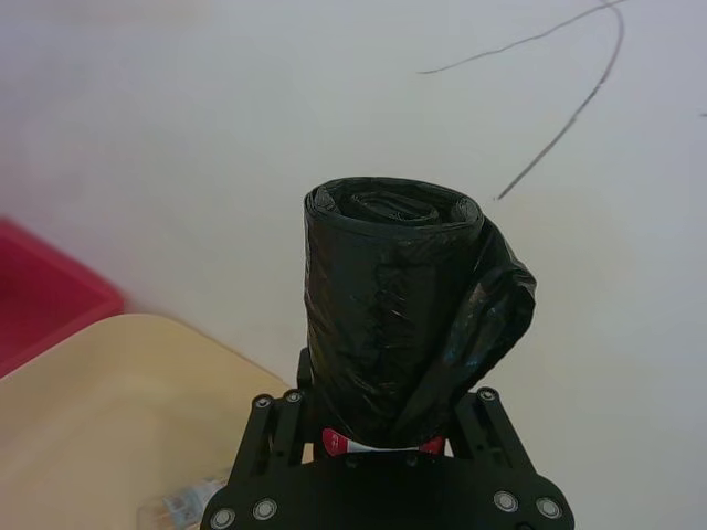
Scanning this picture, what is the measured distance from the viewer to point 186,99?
0.312 meters

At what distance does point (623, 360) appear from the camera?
0.277 meters

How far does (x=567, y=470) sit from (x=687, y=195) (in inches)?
8.48

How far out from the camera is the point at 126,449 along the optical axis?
0.343 meters

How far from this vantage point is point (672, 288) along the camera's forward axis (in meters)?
0.252

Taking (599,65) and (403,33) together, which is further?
(403,33)

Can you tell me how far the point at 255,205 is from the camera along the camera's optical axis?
329mm

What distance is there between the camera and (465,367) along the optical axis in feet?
0.353

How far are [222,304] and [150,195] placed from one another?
0.355 ft

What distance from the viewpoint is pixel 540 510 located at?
9.7 cm

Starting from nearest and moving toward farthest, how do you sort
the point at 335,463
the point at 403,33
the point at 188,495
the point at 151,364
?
the point at 335,463, the point at 403,33, the point at 188,495, the point at 151,364

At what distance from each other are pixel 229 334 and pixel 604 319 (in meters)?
0.297

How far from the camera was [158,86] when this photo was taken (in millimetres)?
314

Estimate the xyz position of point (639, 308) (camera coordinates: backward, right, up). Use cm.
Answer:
(-26.2, 17.3, -2.6)

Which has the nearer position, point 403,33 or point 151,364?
point 403,33

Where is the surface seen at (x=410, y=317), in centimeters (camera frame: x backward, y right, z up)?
(-10.2, 1.3, -1.2)

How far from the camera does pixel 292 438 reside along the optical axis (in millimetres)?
130

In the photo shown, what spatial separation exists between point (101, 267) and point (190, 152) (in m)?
0.159

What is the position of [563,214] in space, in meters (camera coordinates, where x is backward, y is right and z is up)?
(-0.260, 0.125, 0.030)

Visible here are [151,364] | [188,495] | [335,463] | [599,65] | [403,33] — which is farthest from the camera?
[151,364]

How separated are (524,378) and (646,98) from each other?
191mm

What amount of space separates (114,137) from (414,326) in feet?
1.107

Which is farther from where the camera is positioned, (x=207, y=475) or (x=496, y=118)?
(x=207, y=475)
